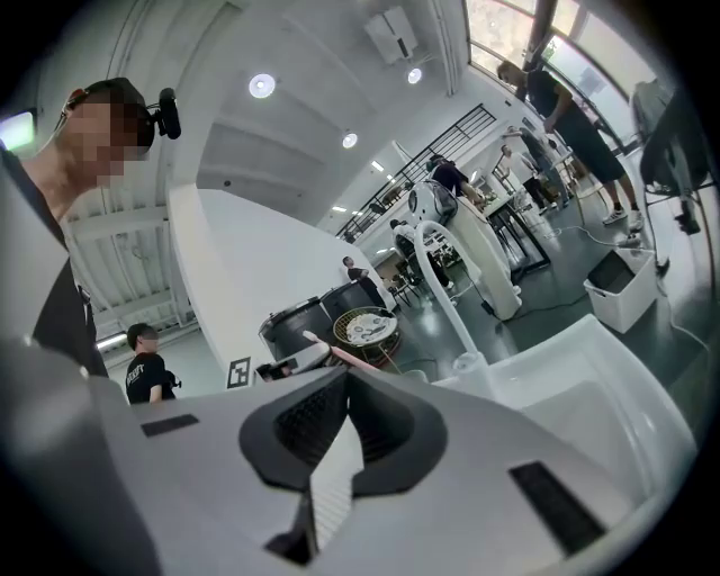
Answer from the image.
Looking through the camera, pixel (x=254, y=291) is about 1.8m away.
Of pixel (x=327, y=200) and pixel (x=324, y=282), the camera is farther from pixel (x=327, y=200).
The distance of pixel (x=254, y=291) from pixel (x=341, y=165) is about 6.3m.
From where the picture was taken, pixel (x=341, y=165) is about 5.8m away.
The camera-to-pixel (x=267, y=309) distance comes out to 1.8m.
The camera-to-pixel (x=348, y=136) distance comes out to 4.0m.
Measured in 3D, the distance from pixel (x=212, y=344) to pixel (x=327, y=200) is 7.6m.
